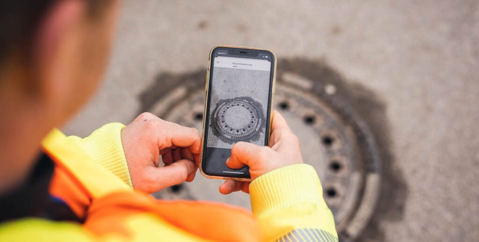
Operator: longest dimension the smartphone
Robot: 0.152 m
Operator: Judging by the image, how wide do you think the smartphone is?
Robot: 0.076 m
Operator: Let me know the length of the gold phone case at (206, 103).
Robot: 0.156 m
Operator: Width of the gold phone case at (206, 103) please.
Robot: 0.078 m
